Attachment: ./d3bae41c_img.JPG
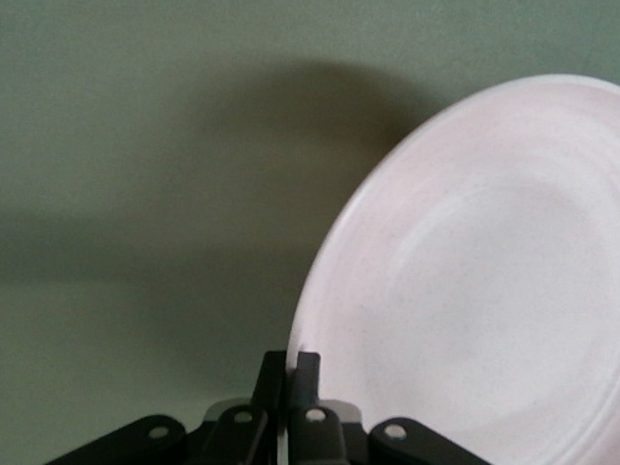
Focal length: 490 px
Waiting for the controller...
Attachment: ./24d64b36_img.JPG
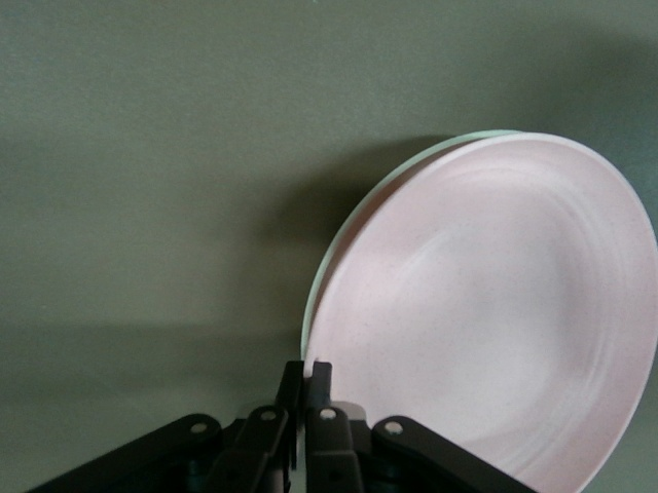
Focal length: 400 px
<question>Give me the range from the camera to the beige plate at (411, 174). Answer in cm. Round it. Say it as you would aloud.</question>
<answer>sixteen centimetres</answer>
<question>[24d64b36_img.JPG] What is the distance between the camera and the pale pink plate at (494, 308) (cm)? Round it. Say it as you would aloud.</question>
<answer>nineteen centimetres</answer>
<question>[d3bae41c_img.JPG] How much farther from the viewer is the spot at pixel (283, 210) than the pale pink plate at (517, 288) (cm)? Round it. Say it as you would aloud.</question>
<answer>five centimetres</answer>
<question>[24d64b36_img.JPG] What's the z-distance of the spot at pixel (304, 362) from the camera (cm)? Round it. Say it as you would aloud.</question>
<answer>fifteen centimetres</answer>
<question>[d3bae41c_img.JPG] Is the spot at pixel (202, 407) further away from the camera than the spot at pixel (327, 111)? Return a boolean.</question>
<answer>true</answer>
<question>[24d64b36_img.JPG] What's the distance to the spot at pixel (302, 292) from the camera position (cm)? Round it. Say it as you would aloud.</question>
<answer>twenty centimetres</answer>
